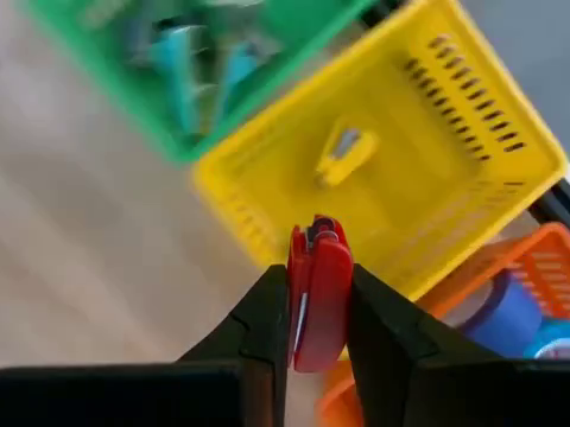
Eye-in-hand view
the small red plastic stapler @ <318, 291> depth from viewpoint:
0.090 meters
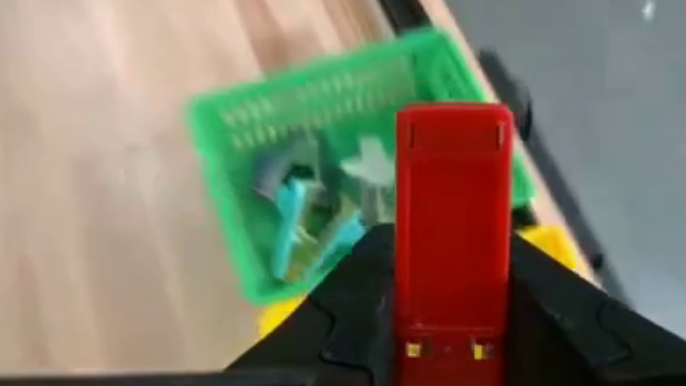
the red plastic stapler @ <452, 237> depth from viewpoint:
0.079 meters
